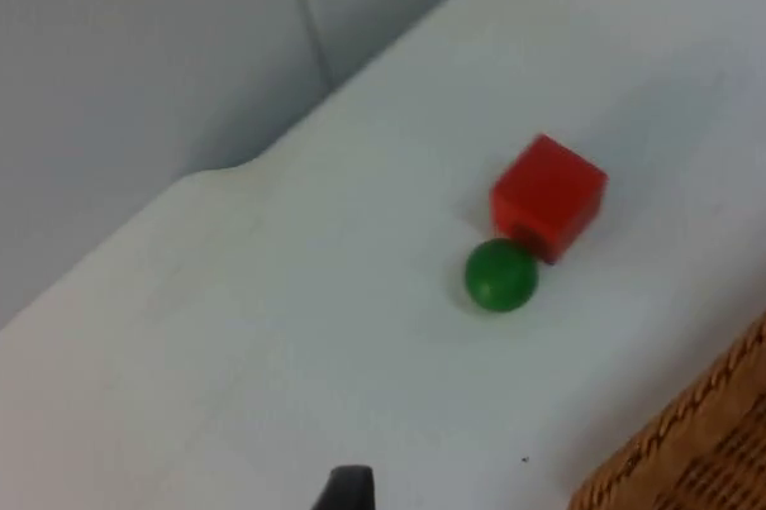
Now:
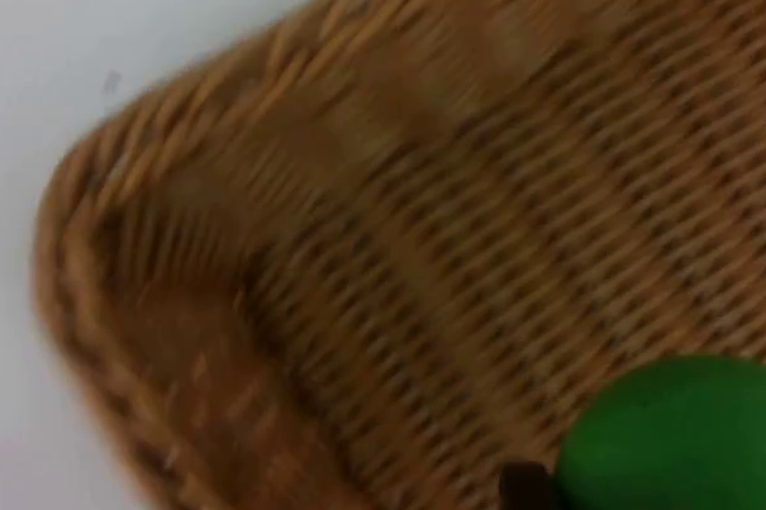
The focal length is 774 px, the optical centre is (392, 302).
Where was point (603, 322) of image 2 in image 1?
out of view
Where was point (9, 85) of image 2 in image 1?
[475, 470]
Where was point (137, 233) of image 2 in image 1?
out of view
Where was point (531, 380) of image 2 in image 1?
out of view
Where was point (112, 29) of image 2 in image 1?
[518, 431]
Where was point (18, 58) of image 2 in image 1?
[476, 455]
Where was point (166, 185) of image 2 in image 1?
[606, 508]
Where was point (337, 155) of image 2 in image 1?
[662, 473]
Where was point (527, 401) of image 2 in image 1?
out of view
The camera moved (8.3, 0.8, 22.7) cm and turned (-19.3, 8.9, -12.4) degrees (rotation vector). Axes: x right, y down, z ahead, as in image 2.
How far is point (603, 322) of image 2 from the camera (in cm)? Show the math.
Match in image 1: out of view, so can't triangulate
Estimated depth ≈ 22.1 cm
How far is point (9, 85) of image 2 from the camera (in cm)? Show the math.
Match in image 1: (475, 470)
Lens distortion: small
Without the rotation = (475, 470) rotated by (19.3, -8.9, 12.4) degrees = (345, 208)
Parallax in x = 345 - 9 = 336 px
Pixels from centre = 345 - 392 = -47 px
Depth = (focal length · move right - pixels from centre · move ahead) / parallax = (774 · 8.3 - (-47) · 22.7) / 336 = (6424.2 - (-1066.9)) / 336 = 7491.1 / 336 = 22.3 cm
